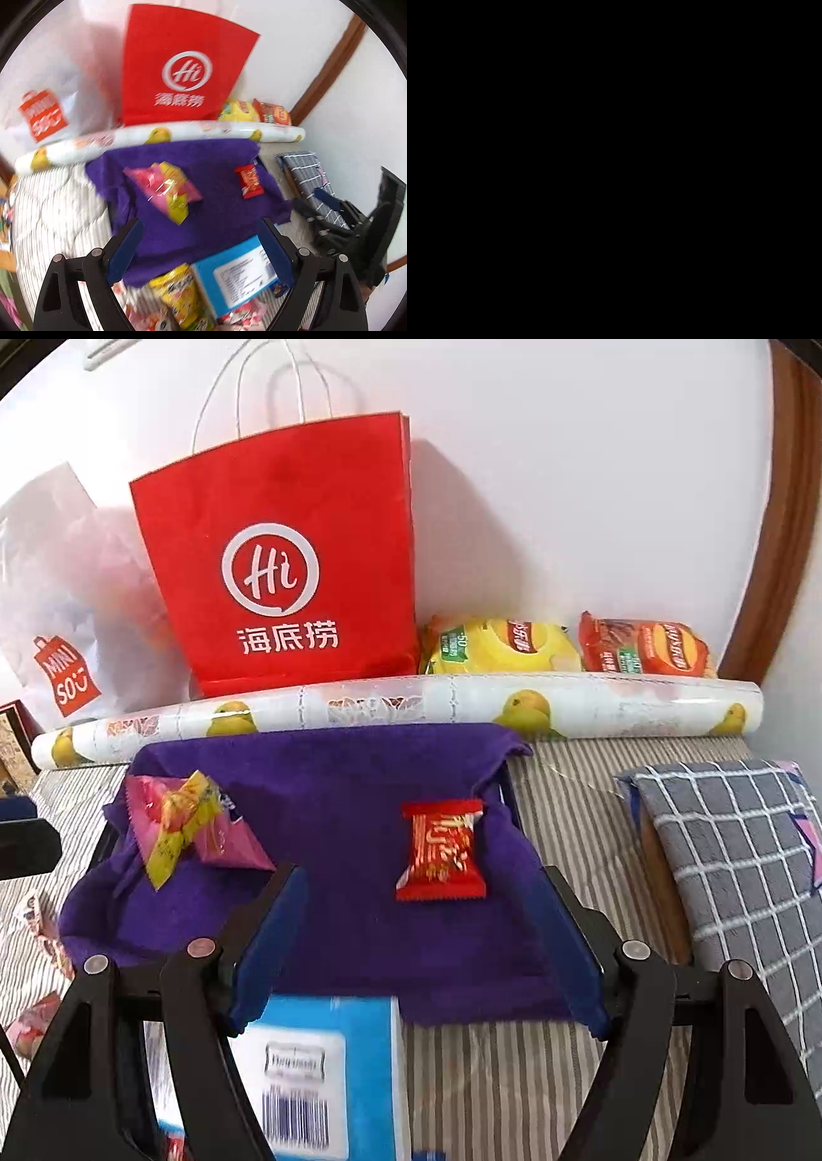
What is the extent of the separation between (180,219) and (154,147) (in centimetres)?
14.5

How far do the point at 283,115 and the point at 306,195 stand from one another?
33.3 cm

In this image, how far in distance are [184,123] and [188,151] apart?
0.06m

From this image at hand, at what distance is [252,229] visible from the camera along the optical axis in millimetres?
261

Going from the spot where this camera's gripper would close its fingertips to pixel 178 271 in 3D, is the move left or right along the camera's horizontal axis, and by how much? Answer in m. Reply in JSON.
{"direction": "left", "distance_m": 0.028}

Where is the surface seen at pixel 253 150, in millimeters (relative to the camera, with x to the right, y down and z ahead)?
(125, -64, 352)

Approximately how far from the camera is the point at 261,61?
353mm

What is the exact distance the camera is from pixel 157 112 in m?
0.29

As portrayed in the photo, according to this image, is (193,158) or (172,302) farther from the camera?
(193,158)

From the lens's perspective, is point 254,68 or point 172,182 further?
point 254,68

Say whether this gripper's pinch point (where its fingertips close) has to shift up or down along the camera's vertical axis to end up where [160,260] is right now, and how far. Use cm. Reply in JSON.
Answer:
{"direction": "down", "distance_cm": 8.2}

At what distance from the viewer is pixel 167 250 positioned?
21.5 cm

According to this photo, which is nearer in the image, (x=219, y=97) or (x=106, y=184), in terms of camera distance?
(x=106, y=184)

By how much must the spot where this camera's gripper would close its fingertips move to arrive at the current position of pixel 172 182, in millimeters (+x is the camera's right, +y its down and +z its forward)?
(-38, -27, 80)

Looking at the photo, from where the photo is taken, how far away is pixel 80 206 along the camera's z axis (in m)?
0.21

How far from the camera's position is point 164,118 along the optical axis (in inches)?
12.29

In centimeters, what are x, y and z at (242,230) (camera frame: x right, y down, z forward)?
(7.7, 9.7, 26.9)

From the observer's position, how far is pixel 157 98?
262 mm

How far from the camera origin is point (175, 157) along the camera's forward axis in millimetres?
303

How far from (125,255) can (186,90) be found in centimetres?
28.5

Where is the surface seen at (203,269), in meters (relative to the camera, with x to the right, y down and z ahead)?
(0.004, 0.114, 0.169)

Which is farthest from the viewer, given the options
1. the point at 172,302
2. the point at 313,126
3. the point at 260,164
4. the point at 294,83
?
the point at 313,126

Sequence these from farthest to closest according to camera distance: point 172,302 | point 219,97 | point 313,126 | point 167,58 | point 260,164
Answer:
point 313,126, point 260,164, point 219,97, point 167,58, point 172,302

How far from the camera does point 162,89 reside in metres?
0.25

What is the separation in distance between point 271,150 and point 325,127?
0.35 metres

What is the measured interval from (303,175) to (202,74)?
0.36m

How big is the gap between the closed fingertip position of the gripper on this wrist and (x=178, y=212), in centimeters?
8.1
